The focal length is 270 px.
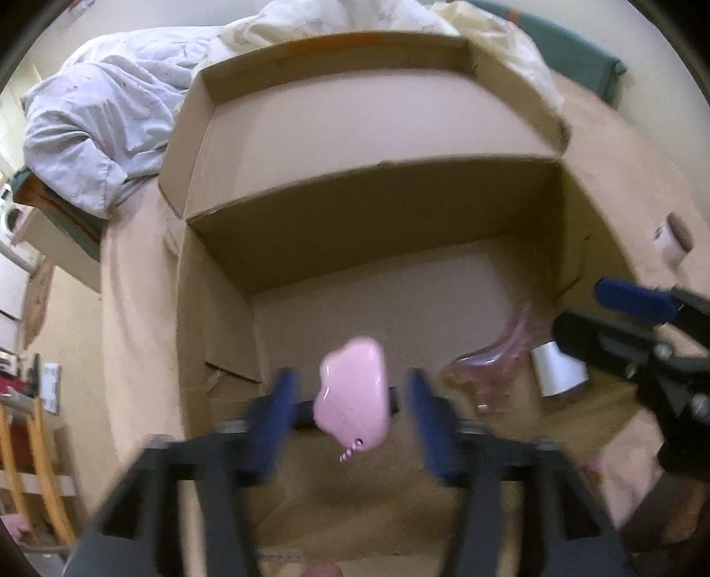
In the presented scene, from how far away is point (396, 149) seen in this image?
0.146 m

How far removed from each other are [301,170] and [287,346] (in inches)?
5.17

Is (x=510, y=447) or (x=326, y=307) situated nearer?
(x=510, y=447)

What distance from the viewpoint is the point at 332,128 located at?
158 millimetres

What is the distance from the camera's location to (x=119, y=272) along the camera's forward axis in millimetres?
256

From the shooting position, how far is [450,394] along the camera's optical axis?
0.187m

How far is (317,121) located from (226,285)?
0.443ft

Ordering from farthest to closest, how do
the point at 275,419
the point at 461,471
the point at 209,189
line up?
1. the point at 209,189
2. the point at 275,419
3. the point at 461,471

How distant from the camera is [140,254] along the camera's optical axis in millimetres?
264

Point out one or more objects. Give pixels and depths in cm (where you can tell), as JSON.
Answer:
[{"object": "open cardboard box", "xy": [213, 337], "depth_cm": 14.4}, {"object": "brown lid", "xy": [680, 231]}, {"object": "white charger block", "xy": [557, 371], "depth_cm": 16.4}, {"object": "pink cloud-shaped case", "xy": [353, 393], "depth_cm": 10.2}]

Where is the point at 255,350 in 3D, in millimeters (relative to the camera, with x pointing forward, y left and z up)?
(208, 77, -39)

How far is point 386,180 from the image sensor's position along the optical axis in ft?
0.493

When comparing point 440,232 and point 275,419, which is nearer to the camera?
point 275,419

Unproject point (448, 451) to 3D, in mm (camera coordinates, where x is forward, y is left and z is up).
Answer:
(67, -28, -43)

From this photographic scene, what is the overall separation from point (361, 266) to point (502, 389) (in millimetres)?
155

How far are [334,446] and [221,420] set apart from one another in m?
0.088

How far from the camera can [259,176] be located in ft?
0.470

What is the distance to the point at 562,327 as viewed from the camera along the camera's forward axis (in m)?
0.086
